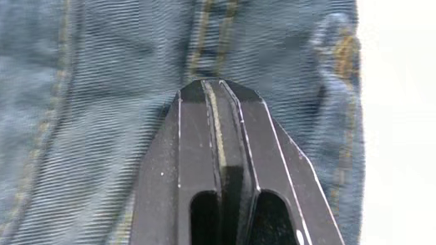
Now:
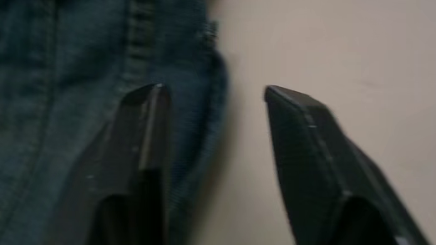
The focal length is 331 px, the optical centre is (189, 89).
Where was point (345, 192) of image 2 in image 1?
on the gripper
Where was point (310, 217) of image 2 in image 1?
on the gripper
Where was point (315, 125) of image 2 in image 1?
on the gripper
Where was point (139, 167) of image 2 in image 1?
on the gripper
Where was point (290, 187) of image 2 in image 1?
on the gripper
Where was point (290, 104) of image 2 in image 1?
on the gripper
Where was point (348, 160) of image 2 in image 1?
on the gripper
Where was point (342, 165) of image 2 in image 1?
on the gripper
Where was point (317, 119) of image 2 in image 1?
on the gripper
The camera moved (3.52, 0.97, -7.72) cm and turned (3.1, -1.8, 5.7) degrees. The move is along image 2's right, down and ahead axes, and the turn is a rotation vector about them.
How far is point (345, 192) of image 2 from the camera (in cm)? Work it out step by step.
Same point in image 1: it moves with the camera, so can't triangulate
Depth ≈ 5.7 cm
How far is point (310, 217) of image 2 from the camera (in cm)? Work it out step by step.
Same point in image 1: it moves with the camera, so can't triangulate
Depth ≈ 6.7 cm
